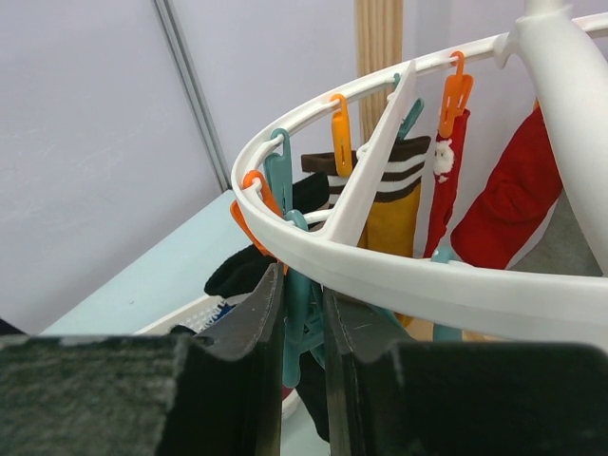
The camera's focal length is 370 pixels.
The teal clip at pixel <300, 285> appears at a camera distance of 0.13 m.
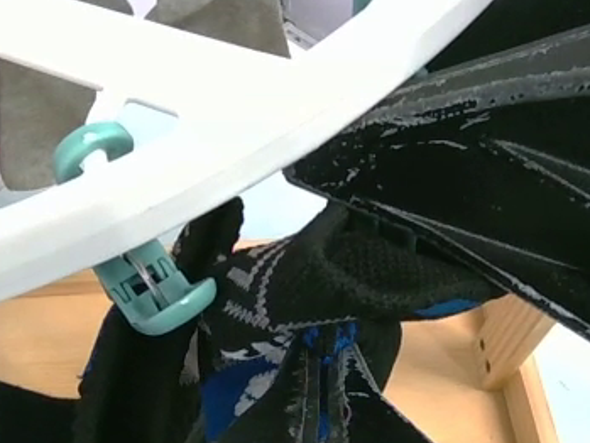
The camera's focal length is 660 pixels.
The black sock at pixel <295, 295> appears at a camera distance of 0.14 m.
